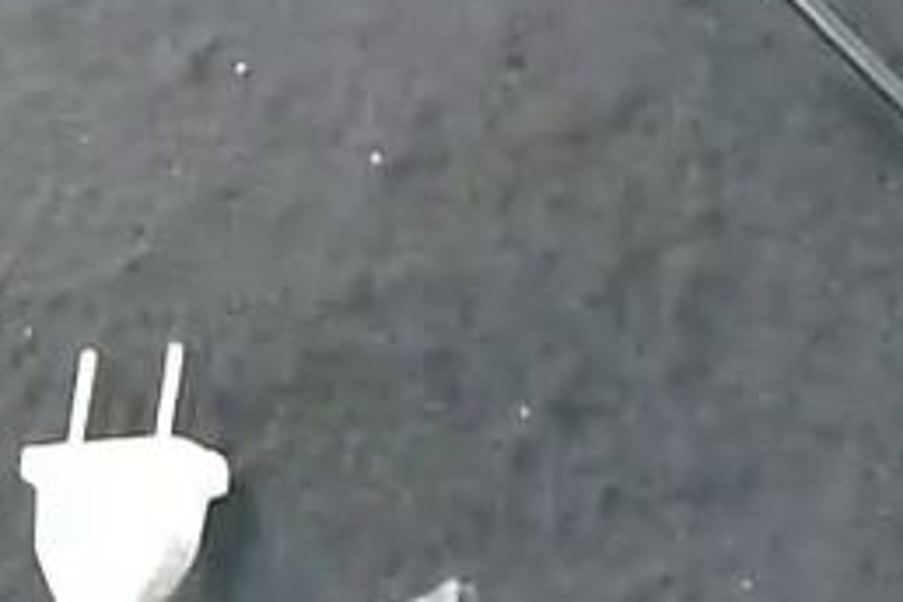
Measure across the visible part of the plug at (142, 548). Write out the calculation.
Physical size ≈ 2.0 cm
Opposite edges: (39, 563), (202, 540)
Apparent size = √((202 − 39)² + (563 − 540)²) = 165 px
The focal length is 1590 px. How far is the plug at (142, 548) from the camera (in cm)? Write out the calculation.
Distance from the camera = focal length × physical size ÷ apparent size = 1590 × 2.0 ÷ 165 = 19.3 cm
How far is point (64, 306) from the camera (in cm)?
22.6
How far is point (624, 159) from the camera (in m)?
0.215
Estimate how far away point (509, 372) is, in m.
0.207
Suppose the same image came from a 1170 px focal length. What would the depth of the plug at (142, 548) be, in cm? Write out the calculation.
Distance from the camera = focal length × physical size ÷ apparent size = 1170 × 2.0 ÷ 165 = 14.2 cm
